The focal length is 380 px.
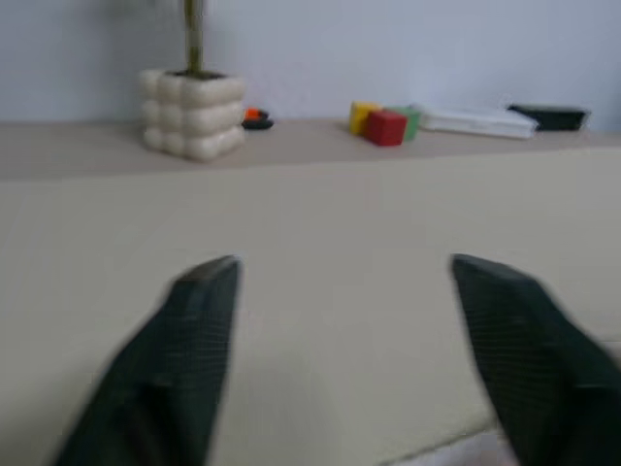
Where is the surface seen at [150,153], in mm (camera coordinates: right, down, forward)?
(-173, -88, 413)

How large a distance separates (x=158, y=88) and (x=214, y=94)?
6.1 cm

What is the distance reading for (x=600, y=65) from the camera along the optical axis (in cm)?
86.6

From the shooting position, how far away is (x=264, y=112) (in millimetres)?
575

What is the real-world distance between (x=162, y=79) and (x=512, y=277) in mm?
409

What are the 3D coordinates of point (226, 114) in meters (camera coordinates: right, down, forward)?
(-0.093, -0.134, 0.423)

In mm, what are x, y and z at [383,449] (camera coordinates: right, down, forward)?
(28, 82, 144)

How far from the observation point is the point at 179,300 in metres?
0.073

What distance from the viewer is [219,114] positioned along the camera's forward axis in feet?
1.351

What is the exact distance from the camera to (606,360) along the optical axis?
6.1 cm

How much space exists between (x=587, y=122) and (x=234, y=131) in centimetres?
93.6

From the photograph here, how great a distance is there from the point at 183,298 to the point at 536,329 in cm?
6.5

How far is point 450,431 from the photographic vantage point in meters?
0.153

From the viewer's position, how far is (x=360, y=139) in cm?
55.3

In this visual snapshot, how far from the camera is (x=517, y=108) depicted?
0.711 m

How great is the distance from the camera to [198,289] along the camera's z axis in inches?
3.02

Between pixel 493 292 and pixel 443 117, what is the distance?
612 millimetres
